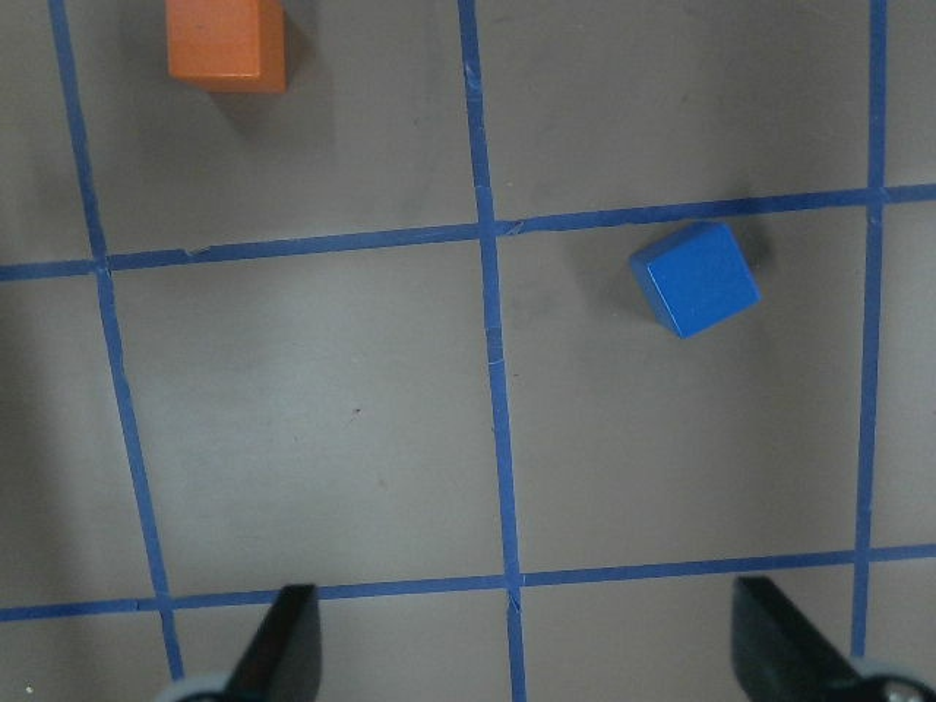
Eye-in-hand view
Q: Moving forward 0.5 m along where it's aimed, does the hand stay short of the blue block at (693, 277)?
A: No.
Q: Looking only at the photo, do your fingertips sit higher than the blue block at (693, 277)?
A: No.
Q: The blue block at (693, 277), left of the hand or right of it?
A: right
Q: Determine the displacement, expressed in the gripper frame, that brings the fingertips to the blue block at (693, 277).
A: Right by 0.110 m, up by 0.074 m, forward by 0.223 m.
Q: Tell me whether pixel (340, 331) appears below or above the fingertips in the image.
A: Above.
